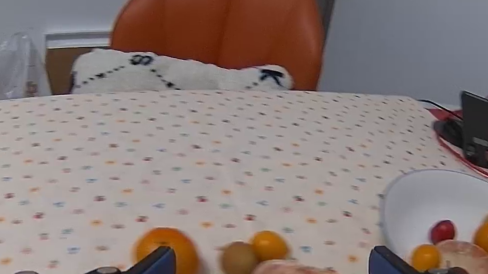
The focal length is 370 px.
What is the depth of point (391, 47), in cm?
139.7
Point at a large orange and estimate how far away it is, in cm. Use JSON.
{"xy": [162, 236], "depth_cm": 22.5}
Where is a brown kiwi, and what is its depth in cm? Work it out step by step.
Position in the image: (237, 261)
Endpoints: (222, 252), (253, 269)
Size in the image = sqrt((253 - 222)^2 + (269 - 252)^2) = 35 px
Actual size: about 2.4 cm
Distance from the camera = focal length * actual size / size in the image = 370 * 2.4 / 35 = 25.4 cm
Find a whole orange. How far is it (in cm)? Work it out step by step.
Position in the image: (267, 245)
Endpoints: (252, 247), (286, 243)
Size in the image = sqrt((286 - 252)^2 + (247 - 243)^2) = 34 px
Actual size: about 2.5 cm
Distance from the camera = focal length * actual size / size in the image = 370 * 2.5 / 34 = 27.2 cm
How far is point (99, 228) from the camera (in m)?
0.264
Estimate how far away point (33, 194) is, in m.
0.277
